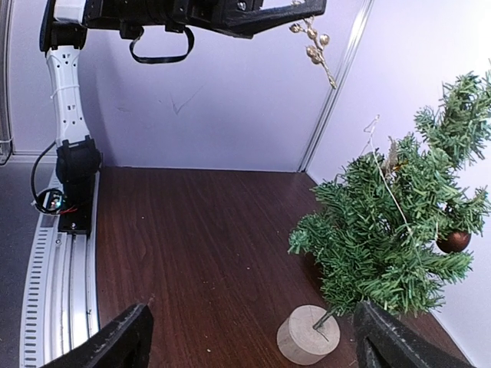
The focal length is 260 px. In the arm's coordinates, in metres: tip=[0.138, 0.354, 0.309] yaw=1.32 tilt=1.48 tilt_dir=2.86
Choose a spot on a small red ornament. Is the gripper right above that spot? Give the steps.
Small red ornament: at (457, 241)
Spot straight below the gripper: below the image
Offset right in the image ≈ 0.228 m
Offset up in the image ≈ 0.099 m
Image right, in the arm's axes = (cos(yaw), sin(yaw)) = (cos(1.32), sin(1.32)) = (0.248, 0.969)
Image up, in the arm's axes = (-sin(yaw), cos(yaw)) = (-0.969, 0.248)
Move = offset right × image right + offset up × image up = 0.228 × (0.248, 0.969) + 0.099 × (-0.969, 0.248) = (-0.039, 0.245) m
Target = tip + move = (0.138, 0.354) + (-0.039, 0.245) = (0.099, 0.599) m
Distance to move = √((-0.039)² + 0.245²) = 0.248 m
Lined up (within 0.02 m)? 0.248 ≥ 0.02, so no
